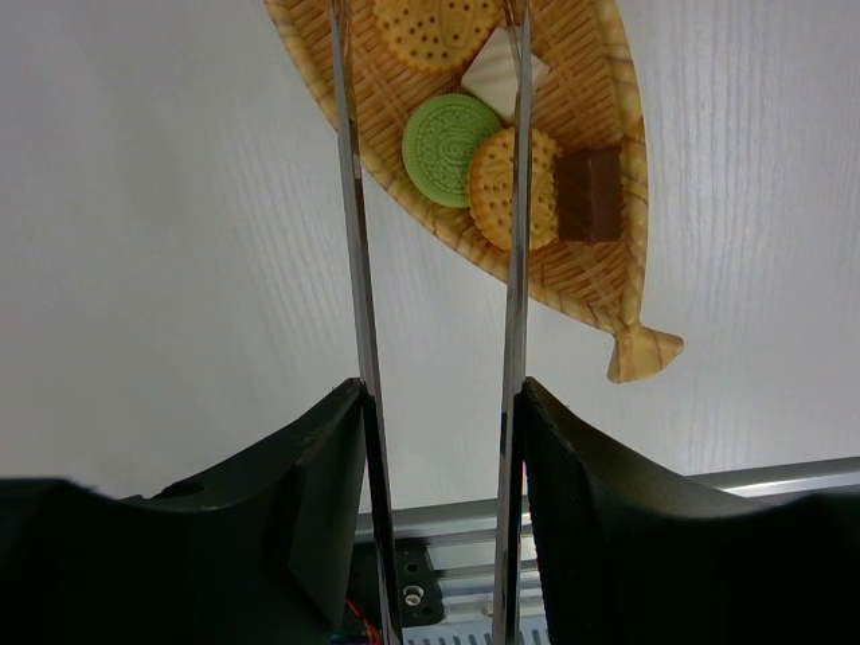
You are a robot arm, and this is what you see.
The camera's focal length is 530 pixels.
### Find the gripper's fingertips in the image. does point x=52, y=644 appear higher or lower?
lower

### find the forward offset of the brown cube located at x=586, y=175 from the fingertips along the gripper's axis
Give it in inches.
3.6 in

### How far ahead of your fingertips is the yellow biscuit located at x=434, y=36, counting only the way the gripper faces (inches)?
5.1 in

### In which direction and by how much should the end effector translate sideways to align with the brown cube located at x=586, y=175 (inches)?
right: 2.2 in

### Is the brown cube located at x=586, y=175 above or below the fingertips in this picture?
above

